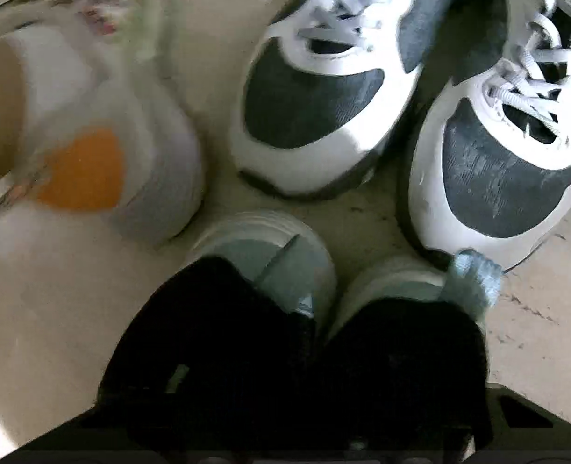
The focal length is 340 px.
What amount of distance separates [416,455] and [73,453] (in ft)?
0.218

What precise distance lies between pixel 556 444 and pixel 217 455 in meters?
0.067

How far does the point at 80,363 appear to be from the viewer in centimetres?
26.4

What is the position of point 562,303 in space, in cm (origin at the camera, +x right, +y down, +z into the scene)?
(16.3, 3.7, 15.2)

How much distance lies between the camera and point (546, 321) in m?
0.155

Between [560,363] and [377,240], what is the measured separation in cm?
14.1

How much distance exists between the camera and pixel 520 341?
15.9cm

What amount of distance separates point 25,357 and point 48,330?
6.8cm

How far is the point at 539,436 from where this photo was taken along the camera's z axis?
0.046 meters

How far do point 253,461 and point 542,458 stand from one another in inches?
2.14

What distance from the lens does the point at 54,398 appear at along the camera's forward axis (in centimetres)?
27.5

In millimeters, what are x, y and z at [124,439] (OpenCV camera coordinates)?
(-34, 40, 55)

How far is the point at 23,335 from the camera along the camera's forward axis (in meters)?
0.287

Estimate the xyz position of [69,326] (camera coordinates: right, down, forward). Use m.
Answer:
(-0.204, 0.080, 0.267)

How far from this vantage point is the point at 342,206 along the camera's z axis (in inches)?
7.73

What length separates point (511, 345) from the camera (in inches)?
6.33

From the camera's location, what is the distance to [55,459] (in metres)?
0.045
